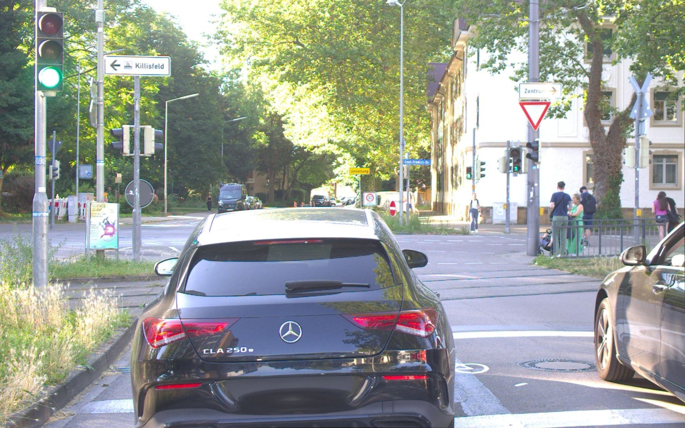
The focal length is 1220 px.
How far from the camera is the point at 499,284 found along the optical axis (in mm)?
21403

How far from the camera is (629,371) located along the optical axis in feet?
30.1

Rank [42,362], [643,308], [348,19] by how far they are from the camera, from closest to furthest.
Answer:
[643,308], [42,362], [348,19]

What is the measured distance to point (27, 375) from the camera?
8.73m

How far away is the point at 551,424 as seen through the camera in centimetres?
803

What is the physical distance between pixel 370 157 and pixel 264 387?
6153cm

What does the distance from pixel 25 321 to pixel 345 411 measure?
24.3ft

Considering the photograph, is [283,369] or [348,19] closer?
[283,369]

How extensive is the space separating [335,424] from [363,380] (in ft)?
0.85

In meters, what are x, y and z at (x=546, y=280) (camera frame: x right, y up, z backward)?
(3.75, -1.28, -22.21)

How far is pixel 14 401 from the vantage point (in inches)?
310

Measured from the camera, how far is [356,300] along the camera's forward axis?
605 cm

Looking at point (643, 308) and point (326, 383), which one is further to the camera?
point (643, 308)

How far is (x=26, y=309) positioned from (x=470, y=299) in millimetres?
7901

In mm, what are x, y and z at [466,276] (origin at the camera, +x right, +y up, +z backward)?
(2404, -1264, -23224)

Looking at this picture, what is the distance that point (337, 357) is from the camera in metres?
5.92

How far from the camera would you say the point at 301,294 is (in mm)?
5962

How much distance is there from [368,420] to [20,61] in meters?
56.7

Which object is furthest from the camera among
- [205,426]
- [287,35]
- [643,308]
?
[287,35]

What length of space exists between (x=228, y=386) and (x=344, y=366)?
57 centimetres

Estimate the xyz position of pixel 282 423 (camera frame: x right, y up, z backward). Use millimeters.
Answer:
(-280, -1022, -5888)

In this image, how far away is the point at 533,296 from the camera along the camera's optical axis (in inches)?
758

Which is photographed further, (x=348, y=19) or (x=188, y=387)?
(x=348, y=19)
